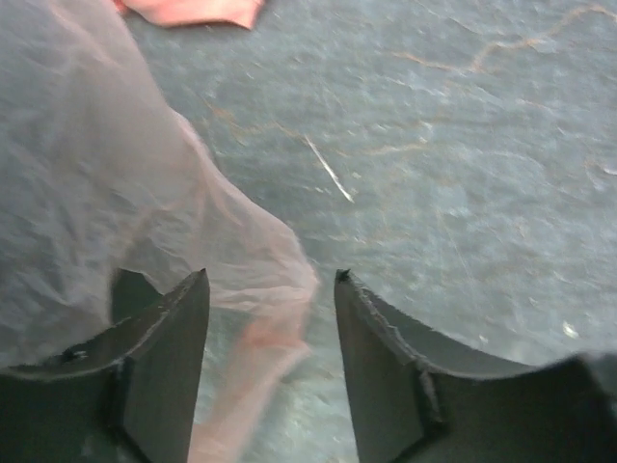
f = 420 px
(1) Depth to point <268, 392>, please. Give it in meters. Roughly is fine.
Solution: ~0.31 meters
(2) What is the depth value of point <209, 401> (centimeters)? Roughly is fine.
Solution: ~30 centimeters
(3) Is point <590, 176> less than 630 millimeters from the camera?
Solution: yes
